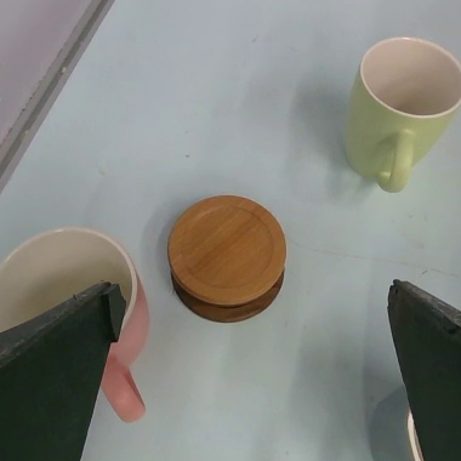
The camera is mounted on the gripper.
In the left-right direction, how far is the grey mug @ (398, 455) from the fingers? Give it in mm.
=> That's 80 millimeters to the right.
